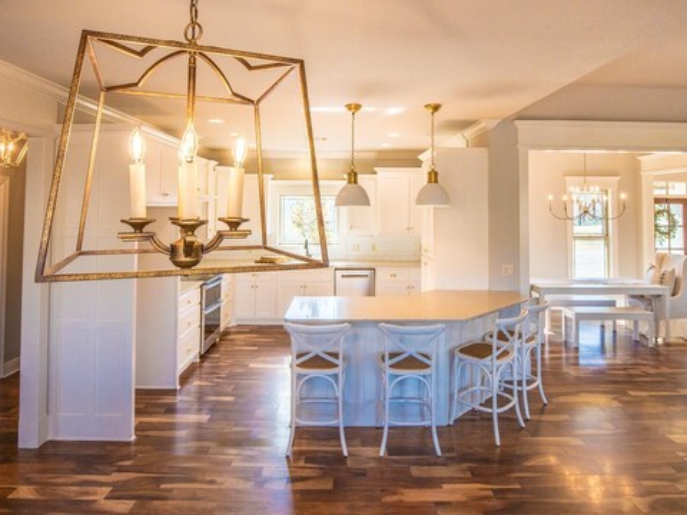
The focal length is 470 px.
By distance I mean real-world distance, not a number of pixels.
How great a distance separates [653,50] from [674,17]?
3.17ft

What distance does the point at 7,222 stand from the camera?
16.3 ft

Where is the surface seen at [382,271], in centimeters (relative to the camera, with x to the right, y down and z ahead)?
(57, 19, 671)

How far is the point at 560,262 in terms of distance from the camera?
7881 millimetres

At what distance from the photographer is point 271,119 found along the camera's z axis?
15.3ft

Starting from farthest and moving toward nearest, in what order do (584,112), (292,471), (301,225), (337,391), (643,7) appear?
(301,225) → (584,112) → (337,391) → (292,471) → (643,7)

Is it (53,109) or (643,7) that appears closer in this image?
(643,7)

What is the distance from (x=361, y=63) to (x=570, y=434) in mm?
2952

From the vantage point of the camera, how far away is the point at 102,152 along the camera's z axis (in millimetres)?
3622

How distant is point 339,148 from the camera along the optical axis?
6675 millimetres

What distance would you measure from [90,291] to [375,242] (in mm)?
4496

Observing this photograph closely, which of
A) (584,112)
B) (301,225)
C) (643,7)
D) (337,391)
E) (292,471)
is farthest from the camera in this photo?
(301,225)

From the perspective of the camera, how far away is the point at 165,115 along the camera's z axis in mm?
4688

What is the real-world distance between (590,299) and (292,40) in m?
6.55

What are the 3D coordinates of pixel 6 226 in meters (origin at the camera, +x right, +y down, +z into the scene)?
(-3.34, -0.31, 4.93)

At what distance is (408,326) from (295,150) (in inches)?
182

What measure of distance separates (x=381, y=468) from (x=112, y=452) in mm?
1798

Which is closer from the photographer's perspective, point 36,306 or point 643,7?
point 643,7

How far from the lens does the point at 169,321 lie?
4.48m

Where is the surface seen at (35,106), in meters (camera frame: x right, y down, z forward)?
(-2.08, -1.02, 3.35)

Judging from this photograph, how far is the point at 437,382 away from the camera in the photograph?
11.8ft

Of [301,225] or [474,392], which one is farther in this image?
[301,225]

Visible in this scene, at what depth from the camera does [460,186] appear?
181 inches
